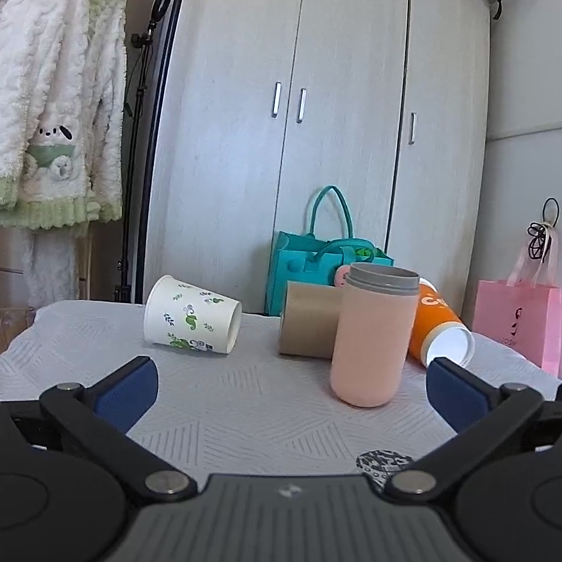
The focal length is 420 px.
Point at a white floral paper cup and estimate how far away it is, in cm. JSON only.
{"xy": [184, 314], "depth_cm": 37.1}
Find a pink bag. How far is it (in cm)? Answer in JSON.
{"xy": [518, 312], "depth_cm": 99.5}
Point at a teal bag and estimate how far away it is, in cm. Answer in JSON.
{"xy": [302, 259], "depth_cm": 95.7}
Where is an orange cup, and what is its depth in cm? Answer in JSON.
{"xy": [440, 335], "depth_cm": 40.3}
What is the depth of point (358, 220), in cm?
119.2
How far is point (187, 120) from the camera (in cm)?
102.2
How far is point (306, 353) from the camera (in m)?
0.41
